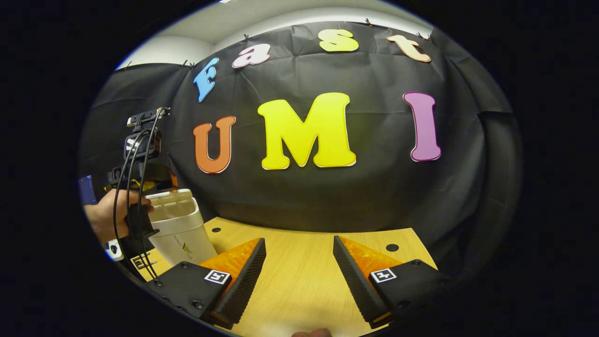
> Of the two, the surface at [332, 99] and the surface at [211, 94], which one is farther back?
surface at [211, 94]
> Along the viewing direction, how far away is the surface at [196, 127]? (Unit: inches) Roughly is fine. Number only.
26
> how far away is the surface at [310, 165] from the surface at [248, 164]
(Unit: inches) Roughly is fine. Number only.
11
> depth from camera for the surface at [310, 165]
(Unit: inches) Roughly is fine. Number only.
22
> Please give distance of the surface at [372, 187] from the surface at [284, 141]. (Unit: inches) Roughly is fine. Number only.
15
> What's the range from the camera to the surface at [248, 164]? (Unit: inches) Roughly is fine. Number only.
24
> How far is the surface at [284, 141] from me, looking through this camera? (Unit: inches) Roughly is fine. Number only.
22
